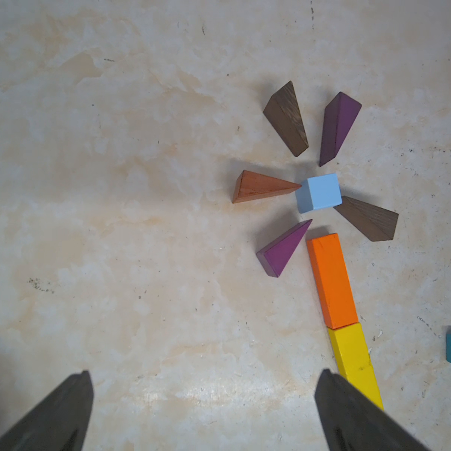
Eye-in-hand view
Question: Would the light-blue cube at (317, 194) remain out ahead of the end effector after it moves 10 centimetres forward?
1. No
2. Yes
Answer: 2

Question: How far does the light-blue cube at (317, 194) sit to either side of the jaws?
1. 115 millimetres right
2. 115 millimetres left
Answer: 1

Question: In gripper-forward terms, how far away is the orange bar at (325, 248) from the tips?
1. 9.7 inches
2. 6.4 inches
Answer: 2

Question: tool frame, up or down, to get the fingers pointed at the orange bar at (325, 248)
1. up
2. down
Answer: 2

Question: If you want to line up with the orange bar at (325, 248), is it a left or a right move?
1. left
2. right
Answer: 2

